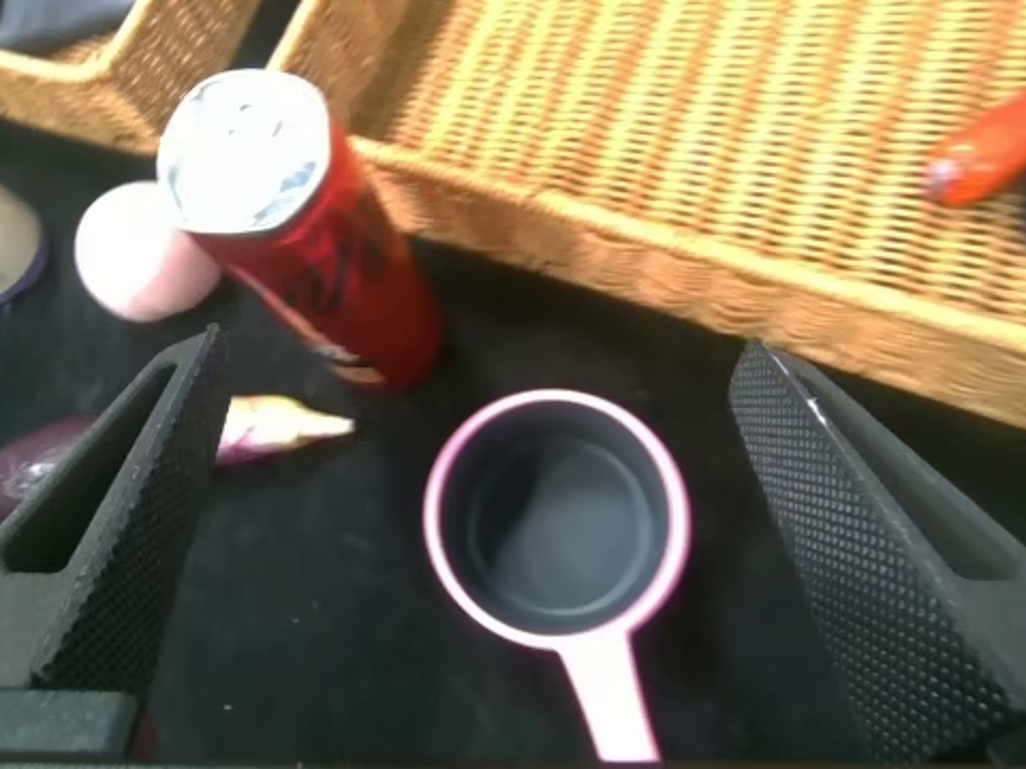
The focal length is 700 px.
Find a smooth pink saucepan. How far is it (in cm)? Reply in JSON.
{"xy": [554, 494], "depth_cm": 29.0}
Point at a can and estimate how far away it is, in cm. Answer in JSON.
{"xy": [274, 201], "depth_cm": 18.4}
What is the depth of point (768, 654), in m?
0.259
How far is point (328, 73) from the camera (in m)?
0.323
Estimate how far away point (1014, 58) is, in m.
0.291
